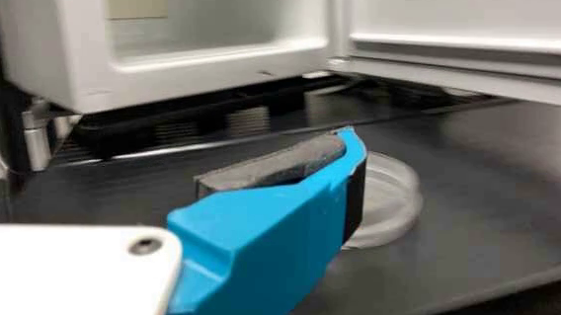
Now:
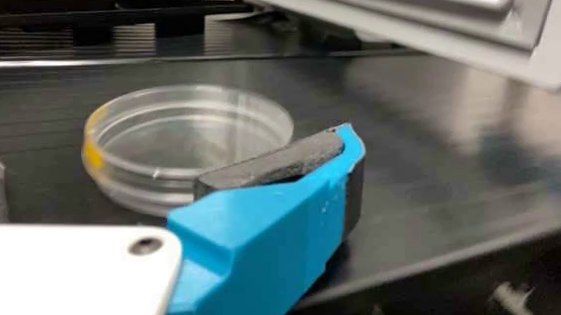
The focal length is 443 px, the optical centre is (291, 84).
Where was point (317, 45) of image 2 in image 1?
[410, 106]
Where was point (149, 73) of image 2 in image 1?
[275, 147]
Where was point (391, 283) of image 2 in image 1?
[516, 289]
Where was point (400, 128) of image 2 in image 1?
[504, 172]
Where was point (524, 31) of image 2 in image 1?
out of view
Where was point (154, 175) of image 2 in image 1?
hidden
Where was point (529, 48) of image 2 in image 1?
out of view
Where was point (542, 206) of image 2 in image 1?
out of view
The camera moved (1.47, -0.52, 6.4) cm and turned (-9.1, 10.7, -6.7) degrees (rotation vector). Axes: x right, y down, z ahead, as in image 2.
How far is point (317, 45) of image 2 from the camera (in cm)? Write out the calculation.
Same point in image 1: (410, 106)
Lens distortion: small
Corrected for the turn = (410, 106) rotated by (9.1, -10.7, 6.7) degrees = (326, 44)
Disparity in x = 326 - 317 = 9 px, too small to triangulate
Depth ≈ 50.4 cm
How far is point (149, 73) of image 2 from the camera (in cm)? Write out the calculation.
Same point in image 1: (275, 147)
Lens distortion: small
Corrected for the turn = (275, 147) rotated by (9.1, -10.7, 6.7) degrees = (188, 70)
Disparity in x = 188 - 149 = 39 px
Pixels from centre = 188 - 291 = -103 px
Depth = (focal length · move right - pixels from centre · move ahead) / disparity = (443 · 1.47 - (-103) · 6.4) / 39 = (651.21 - (-659.2)) / 39 = 1310.41 / 39 = 33.6 cm
